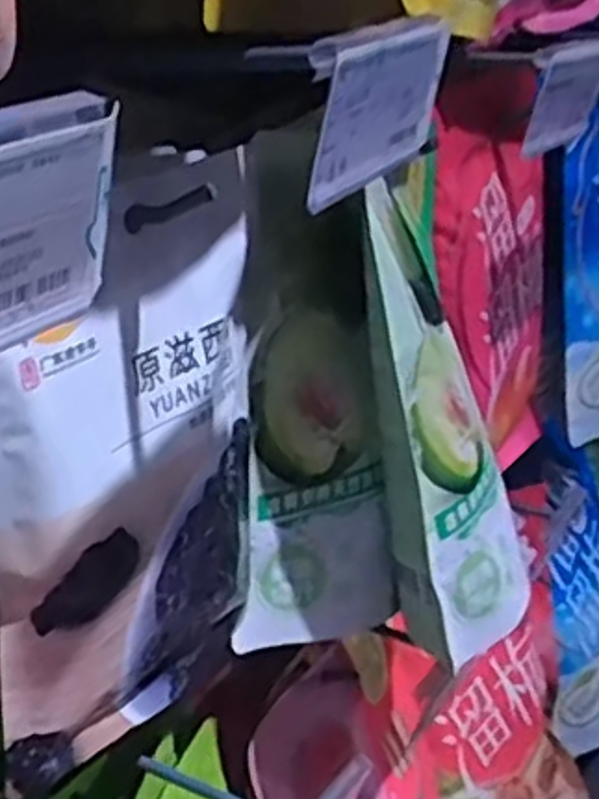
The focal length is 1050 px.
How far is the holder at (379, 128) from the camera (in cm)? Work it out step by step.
Opposite edges: (444, 22), (311, 213)
Real span ≈ 6.6 cm
Apparent span = √((444 - 311)² + (213 - 22)²) = 233 px
Distance from the camera = focal length × real span / apparent span = 1050 × 6.6 / 233 = 29.7 cm
